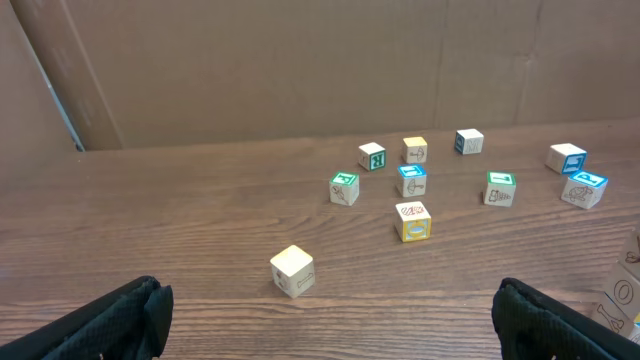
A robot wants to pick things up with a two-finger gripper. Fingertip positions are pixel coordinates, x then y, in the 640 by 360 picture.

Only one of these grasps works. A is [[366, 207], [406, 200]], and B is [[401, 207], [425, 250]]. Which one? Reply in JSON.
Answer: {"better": "B", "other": "misses"}

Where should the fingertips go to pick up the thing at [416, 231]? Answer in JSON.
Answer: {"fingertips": [[387, 231], [432, 224]]}

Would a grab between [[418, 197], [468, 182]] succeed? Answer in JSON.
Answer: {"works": false, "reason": "slips"}

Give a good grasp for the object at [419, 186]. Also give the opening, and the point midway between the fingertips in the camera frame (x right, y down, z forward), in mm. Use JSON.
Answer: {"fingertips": [[390, 189], [429, 184]], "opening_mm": 53, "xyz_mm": [119, 7, 434]}

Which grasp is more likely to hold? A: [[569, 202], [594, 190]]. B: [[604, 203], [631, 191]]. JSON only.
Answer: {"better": "A", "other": "finger_hits_object"}

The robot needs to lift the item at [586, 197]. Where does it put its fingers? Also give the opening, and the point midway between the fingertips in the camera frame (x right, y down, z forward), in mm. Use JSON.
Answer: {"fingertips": [[561, 180], [606, 215]], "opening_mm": 77, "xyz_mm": [312, 18, 385]}

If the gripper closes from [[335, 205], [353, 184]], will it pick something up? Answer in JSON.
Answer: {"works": true}

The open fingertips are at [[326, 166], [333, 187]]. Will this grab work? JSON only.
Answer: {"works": false, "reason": "finger_hits_object"}

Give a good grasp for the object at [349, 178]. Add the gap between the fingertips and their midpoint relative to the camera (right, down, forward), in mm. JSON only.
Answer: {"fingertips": [[327, 190], [363, 199]], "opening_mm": 53, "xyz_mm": [32, 17, 430]}

